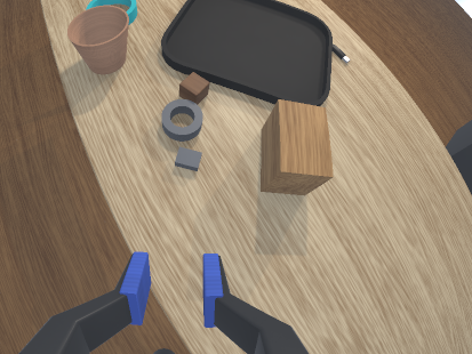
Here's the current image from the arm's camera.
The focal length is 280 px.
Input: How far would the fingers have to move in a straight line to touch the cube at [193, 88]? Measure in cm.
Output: 27.5 cm
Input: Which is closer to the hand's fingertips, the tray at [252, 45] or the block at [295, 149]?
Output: the block
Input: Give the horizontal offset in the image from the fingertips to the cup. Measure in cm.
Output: left 14.4 cm
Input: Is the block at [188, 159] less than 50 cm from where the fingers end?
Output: yes
